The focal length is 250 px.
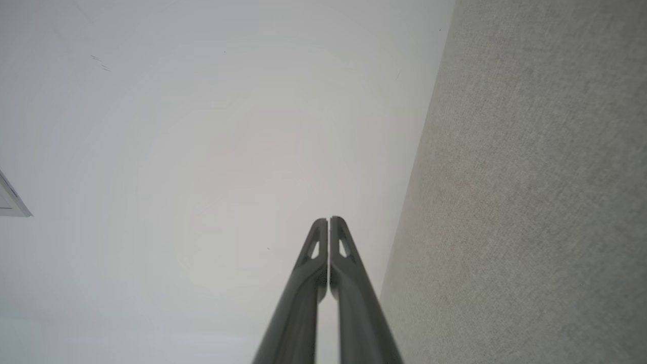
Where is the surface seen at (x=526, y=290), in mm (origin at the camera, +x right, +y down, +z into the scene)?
(139, 75, 170)

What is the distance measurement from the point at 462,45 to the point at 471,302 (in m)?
0.265

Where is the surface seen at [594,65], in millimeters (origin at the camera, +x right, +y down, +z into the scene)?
(145, -62, 127)

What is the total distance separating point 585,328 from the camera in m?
0.130

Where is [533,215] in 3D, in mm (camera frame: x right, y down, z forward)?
(141, 22, 166)

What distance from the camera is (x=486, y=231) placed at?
213 mm

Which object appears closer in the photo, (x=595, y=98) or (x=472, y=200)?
(x=595, y=98)

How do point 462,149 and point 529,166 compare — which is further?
point 462,149

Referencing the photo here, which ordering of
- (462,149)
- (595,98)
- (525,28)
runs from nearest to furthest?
(595,98) → (525,28) → (462,149)

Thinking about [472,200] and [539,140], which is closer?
[539,140]

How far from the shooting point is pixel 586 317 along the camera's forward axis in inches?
5.12

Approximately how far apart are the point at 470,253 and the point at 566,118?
13.9 centimetres

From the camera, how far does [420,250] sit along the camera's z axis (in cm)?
36.1

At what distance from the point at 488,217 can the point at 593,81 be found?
0.384 ft

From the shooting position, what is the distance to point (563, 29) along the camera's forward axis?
0.145m

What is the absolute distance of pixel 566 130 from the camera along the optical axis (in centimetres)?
14.3

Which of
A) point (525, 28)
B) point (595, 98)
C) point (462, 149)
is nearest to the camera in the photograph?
point (595, 98)

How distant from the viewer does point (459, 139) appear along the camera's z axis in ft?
0.869

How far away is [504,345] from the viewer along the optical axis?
18.7cm

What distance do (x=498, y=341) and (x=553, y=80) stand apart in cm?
19.5

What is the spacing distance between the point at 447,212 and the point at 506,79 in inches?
5.70

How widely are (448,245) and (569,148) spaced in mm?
162

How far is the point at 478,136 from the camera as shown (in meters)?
0.231
